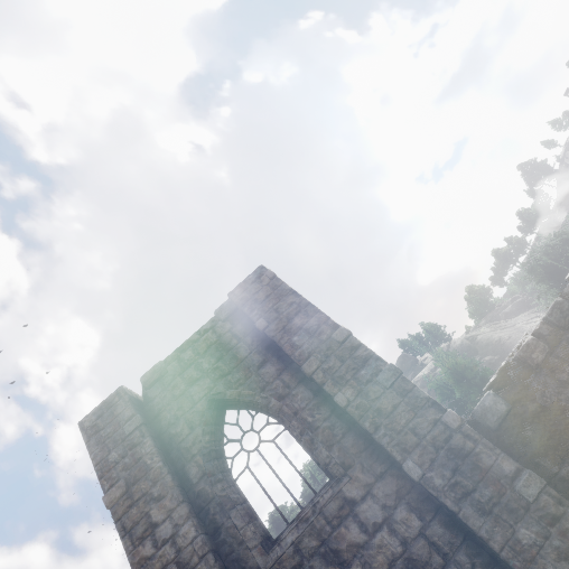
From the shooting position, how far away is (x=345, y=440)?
709cm

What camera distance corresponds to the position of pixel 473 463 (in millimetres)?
6088

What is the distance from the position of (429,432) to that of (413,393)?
724 millimetres

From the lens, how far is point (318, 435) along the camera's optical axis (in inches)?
287

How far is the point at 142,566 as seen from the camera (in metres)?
6.47

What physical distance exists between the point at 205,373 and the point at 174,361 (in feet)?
3.48

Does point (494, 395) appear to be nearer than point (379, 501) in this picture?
No

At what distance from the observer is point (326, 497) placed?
21.8 ft

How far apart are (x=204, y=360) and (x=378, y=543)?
17.1 ft

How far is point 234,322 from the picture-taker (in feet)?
31.0

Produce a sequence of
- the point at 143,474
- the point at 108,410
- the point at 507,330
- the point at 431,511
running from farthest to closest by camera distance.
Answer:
the point at 507,330 > the point at 108,410 > the point at 143,474 > the point at 431,511

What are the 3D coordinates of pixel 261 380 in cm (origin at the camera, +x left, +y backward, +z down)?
(54, -829, 221)

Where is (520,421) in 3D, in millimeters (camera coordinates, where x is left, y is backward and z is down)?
(-4189, -6521, 2456)

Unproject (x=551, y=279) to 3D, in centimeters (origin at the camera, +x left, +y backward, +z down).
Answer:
(-2779, -3778, -45)

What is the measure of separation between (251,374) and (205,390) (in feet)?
3.82

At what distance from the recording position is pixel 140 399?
30.5 ft

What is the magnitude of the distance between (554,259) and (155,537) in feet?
149

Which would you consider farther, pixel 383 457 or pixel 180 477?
pixel 180 477

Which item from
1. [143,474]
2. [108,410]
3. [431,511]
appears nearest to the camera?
[431,511]

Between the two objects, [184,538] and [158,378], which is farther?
[158,378]

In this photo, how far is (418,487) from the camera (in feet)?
20.9

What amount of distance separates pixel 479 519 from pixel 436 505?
0.68 meters

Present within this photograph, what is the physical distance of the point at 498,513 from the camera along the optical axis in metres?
5.64
